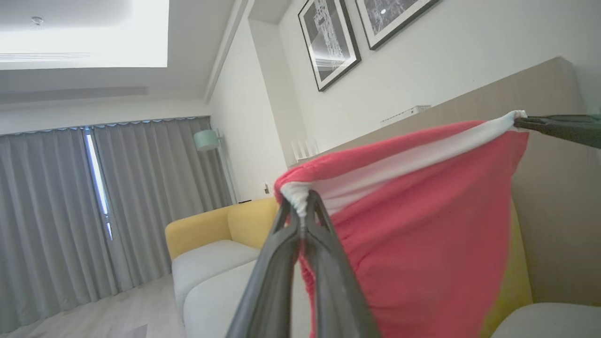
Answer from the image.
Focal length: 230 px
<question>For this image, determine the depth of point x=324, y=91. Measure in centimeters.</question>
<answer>roughly 168.3 centimeters</answer>
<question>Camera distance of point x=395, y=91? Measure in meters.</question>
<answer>roughly 1.230 meters</answer>
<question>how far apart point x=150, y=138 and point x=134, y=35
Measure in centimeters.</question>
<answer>roughly 140.7 centimeters</answer>
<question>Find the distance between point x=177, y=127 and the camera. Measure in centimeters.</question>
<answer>roughly 324.8 centimeters</answer>
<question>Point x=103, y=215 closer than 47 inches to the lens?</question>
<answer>nope</answer>
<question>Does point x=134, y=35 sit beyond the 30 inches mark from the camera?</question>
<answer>yep</answer>
